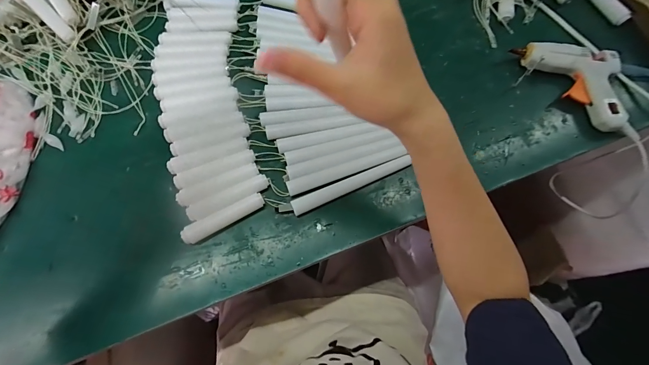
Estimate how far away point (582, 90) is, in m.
0.37
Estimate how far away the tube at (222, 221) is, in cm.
33.0
